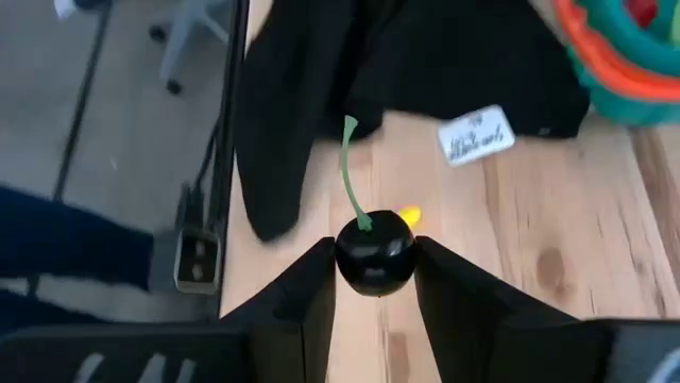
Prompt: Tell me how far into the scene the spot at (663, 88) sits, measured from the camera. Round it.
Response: 0.16m

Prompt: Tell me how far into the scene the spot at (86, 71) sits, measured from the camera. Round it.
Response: 1.80m

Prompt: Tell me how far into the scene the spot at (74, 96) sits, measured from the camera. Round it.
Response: 1.76m

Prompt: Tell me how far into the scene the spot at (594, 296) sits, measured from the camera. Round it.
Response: 0.21m

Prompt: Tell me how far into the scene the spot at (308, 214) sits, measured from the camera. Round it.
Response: 0.29m

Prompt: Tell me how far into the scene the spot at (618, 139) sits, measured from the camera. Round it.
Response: 0.24m

